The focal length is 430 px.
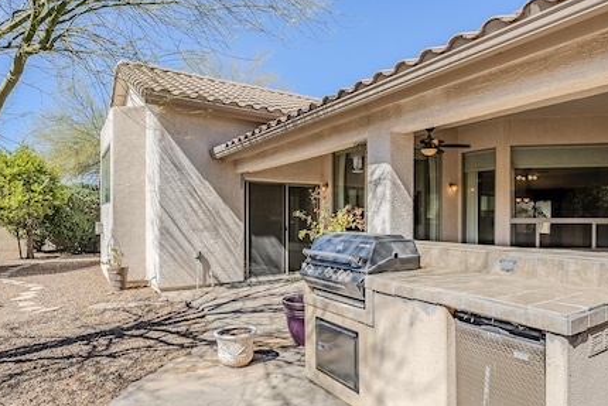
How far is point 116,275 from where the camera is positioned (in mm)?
11406

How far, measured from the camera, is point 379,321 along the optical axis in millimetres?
3828

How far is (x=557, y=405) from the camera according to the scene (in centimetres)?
233

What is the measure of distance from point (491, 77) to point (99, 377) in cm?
577

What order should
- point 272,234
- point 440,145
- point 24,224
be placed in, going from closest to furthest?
point 440,145 < point 272,234 < point 24,224

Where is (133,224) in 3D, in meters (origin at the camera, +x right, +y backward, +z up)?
(-4.66, -12.34, -0.60)

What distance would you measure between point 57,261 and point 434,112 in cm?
1869

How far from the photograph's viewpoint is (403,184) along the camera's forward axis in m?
5.93

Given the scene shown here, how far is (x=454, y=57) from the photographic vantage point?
14.0 ft

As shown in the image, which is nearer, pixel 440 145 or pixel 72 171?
pixel 440 145

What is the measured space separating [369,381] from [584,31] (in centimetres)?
363

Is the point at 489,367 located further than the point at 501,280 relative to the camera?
No

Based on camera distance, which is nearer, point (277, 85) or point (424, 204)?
point (424, 204)

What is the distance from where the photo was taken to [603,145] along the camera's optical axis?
8.70m

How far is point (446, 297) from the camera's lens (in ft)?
10.1

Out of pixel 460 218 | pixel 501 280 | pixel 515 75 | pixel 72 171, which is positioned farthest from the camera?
pixel 72 171

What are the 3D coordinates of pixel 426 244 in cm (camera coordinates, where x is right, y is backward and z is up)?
(145, -489, -48)

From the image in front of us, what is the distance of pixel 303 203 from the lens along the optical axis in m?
12.9

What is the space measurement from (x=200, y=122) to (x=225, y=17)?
6155 mm

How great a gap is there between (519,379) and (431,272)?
1.70 m

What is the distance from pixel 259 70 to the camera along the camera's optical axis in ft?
84.2

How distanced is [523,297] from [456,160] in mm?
8032

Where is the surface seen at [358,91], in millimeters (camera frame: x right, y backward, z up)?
(759, -5795, 1516)
